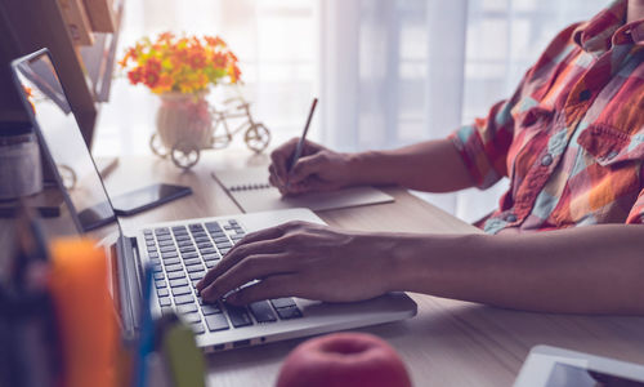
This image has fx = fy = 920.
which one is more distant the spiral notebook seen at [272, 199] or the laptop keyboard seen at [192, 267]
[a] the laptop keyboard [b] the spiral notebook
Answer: b
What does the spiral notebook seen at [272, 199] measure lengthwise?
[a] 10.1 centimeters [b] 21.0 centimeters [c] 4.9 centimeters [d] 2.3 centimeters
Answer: b
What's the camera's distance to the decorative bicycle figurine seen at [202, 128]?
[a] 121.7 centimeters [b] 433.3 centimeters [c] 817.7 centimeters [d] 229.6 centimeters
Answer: a
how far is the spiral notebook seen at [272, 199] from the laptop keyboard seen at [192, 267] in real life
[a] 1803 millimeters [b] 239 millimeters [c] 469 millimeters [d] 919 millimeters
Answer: b
